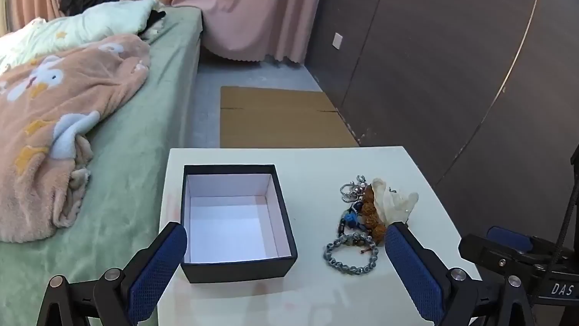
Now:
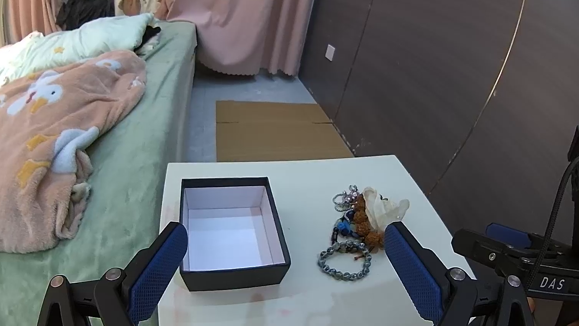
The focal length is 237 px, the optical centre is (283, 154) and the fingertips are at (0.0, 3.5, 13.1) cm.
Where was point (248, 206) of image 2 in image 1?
[253, 195]
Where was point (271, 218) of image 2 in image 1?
[277, 208]
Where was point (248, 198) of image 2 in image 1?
[253, 186]
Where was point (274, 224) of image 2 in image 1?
[281, 215]
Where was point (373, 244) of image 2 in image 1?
[381, 237]
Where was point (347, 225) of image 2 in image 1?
[354, 217]
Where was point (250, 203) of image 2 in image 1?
[254, 191]
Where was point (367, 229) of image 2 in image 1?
[375, 222]
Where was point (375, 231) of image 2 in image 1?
[383, 224]
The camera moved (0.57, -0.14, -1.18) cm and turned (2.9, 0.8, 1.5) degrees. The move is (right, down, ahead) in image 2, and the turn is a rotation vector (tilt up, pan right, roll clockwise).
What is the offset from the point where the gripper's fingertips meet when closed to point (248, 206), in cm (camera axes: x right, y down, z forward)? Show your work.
Match in image 1: (253, 195)
Lens distortion: small
With the camera's turn undone = (253, 195) rotated by (-2.9, -0.8, -1.5) degrees = (251, 208)
Disparity in x = 251 - 248 = 3 px, too small to triangulate
Depth ≈ 30.7 cm
Right of the camera ≈ -4.7 cm
Down from the camera ≈ 7.0 cm
Offset = (right, down, depth) - fingertips = (-4.7, 7.0, 30.7) - (0.0, 3.5, 13.1) = (-4.7, 3.5, 17.6) cm
Between the fingers? no
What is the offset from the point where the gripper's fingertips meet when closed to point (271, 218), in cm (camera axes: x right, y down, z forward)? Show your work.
Match in image 1: (277, 208)
Lens distortion: small
With the camera's turn undone = (277, 208) rotated by (-2.9, -0.8, -1.5) degrees = (275, 221)
Disparity in x = 275 - 271 = 4 px, too small to triangulate
Depth ≈ 25.2 cm
Right of the camera ≈ -1.3 cm
Down from the camera ≈ 7.0 cm
Offset = (right, down, depth) - fingertips = (-1.3, 7.0, 25.2) - (0.0, 3.5, 13.1) = (-1.3, 3.5, 12.1) cm
Between the fingers? no
